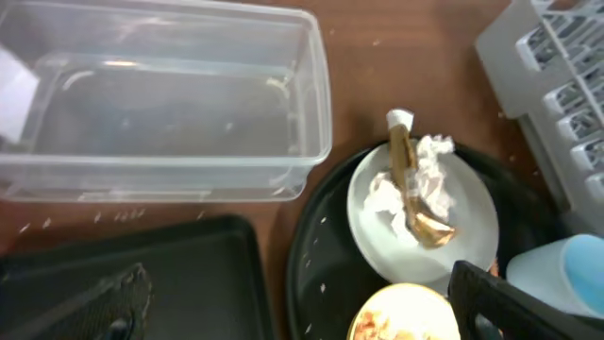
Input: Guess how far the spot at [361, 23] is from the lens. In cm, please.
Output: around 49.9 cm
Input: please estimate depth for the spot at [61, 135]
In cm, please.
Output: around 34.3 cm
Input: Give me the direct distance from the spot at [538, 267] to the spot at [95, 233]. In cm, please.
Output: around 46.4 cm
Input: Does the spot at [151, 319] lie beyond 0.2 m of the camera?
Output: yes
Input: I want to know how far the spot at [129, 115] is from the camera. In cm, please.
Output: around 36.5 cm
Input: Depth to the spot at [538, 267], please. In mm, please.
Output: around 322 mm
